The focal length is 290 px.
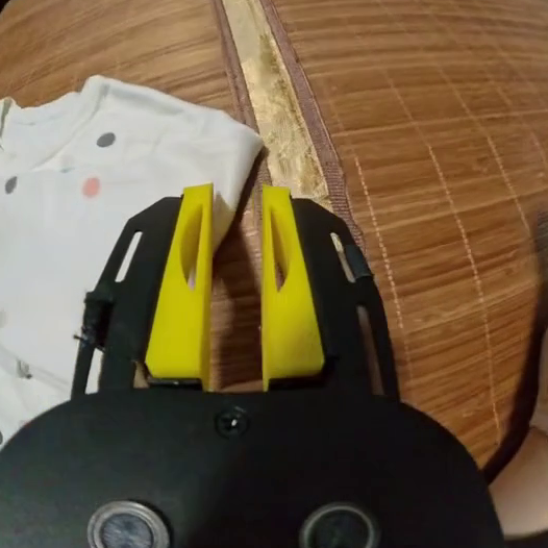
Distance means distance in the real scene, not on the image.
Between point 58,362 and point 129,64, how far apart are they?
1.098 ft

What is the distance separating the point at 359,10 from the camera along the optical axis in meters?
0.257

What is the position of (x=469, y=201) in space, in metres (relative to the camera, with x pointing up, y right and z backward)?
(0.047, 0.155, -0.197)

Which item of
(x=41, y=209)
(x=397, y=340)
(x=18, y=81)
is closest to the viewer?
(x=397, y=340)

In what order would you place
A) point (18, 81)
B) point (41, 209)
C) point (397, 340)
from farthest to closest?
point (18, 81)
point (41, 209)
point (397, 340)

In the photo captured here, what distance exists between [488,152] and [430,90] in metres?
0.082

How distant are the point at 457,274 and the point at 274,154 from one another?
16.5 cm

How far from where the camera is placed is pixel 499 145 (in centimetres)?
20.5

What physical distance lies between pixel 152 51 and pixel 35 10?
0.638m

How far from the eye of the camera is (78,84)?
26.2 centimetres

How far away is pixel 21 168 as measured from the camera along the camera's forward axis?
0.237 metres

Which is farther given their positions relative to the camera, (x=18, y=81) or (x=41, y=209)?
(x=18, y=81)

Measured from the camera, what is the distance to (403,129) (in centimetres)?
21.3

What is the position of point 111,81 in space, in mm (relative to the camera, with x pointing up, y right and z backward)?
(195, -170, -228)

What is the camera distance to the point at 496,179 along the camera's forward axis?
19.9 centimetres

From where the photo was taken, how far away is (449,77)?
0.736ft

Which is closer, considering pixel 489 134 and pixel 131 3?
pixel 489 134

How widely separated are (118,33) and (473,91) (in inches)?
18.70

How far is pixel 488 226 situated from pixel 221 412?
9.04 inches

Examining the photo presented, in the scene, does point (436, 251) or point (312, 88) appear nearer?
point (436, 251)

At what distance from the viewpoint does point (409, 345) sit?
0.593 feet

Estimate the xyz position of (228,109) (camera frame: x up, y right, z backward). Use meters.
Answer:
(0.146, -0.039, -0.230)

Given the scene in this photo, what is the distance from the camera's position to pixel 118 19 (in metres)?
0.299
